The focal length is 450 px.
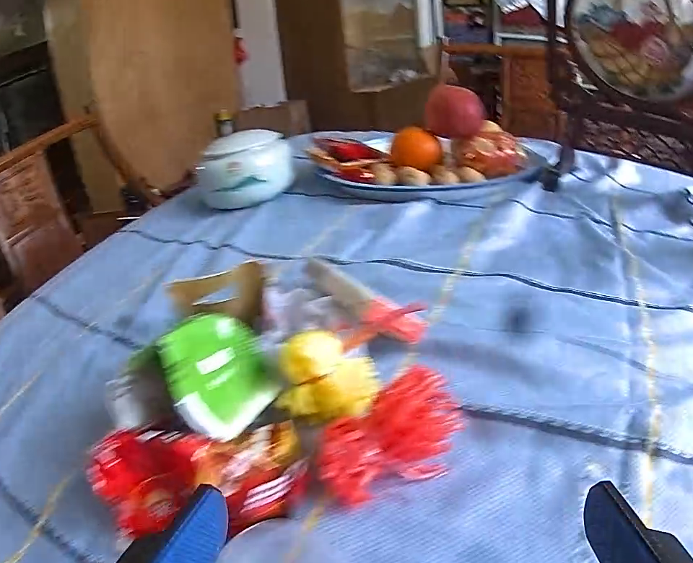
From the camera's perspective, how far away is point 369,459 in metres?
0.19

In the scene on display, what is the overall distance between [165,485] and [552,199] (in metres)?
0.50

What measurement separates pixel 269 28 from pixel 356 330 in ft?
8.65

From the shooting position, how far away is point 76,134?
1917mm

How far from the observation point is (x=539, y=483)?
0.599 feet

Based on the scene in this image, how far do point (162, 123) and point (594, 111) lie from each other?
214.9 centimetres

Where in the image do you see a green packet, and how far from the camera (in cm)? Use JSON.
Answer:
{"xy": [214, 377], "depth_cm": 20.4}

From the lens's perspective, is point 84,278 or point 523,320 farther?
point 84,278

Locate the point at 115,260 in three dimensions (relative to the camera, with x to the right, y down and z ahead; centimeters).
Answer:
(-29.1, -3.7, 50.6)

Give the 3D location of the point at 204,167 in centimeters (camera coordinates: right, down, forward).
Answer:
(-19.0, -15.7, 56.1)

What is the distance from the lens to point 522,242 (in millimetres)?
399

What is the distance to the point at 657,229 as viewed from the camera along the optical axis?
407 mm

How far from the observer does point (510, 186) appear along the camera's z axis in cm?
51.4

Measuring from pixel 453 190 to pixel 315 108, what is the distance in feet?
7.25

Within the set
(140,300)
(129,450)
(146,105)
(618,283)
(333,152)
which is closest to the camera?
(129,450)

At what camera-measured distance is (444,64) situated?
3.886 feet

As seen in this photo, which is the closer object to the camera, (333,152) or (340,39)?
(333,152)

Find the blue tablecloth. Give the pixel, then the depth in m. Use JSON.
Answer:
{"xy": [550, 522], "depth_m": 0.164}

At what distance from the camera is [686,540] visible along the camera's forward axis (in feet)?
0.44
